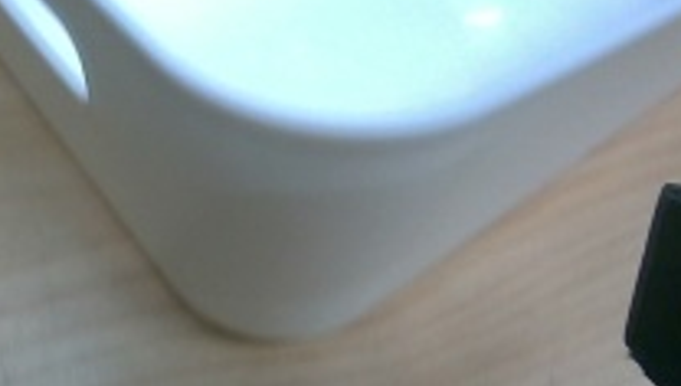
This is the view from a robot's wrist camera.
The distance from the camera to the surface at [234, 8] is 0.248 m.
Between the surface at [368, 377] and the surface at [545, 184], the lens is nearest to the surface at [368, 377].
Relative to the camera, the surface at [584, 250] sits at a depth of 0.213 m.
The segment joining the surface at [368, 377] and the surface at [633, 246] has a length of 0.088 m.
